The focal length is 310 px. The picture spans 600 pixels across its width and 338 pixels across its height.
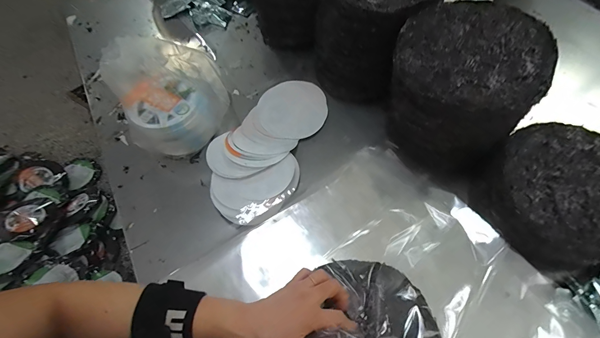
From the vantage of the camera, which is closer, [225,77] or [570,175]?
[570,175]

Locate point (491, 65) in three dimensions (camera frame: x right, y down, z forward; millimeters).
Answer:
(267, -145, 430)

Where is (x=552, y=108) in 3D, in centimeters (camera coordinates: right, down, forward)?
(51.8, -12.4, 63.3)

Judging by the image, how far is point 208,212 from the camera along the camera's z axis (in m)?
0.542

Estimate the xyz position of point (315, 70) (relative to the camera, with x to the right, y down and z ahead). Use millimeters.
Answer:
(35, -228, 710)

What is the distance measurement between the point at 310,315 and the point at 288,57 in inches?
23.23

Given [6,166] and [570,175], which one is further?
[6,166]

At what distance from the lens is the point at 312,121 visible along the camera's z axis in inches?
24.71

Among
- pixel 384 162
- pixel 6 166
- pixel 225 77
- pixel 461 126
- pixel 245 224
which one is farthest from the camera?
pixel 6 166

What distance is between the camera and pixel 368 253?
46.7cm

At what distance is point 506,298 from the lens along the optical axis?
0.442 m

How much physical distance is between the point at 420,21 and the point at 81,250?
1353mm

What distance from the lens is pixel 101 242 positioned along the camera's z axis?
123.6 centimetres

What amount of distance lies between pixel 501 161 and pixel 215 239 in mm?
460

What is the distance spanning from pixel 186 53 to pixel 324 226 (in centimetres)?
46.9

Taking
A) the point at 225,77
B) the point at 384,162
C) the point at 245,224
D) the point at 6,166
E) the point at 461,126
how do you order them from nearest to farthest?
the point at 461,126
the point at 245,224
the point at 384,162
the point at 225,77
the point at 6,166

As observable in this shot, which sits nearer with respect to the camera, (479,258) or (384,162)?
(479,258)

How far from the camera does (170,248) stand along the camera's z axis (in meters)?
0.519

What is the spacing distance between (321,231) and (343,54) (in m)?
0.341

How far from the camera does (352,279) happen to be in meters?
0.454

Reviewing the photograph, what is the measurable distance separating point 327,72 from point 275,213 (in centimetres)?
33.7

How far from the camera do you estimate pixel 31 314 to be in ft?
1.041

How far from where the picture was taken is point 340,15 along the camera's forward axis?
1.785ft
